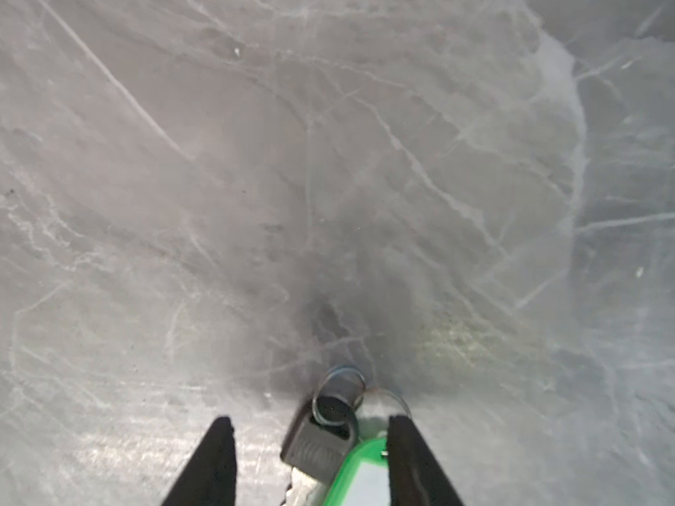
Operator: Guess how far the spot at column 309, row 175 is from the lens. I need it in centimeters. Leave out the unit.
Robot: 12.4
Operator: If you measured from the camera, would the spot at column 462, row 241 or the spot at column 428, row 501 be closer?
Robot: spot at column 428, row 501
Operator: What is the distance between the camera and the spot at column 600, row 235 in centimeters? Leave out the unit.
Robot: 13.0
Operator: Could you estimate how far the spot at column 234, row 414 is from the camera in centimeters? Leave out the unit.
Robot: 13.4
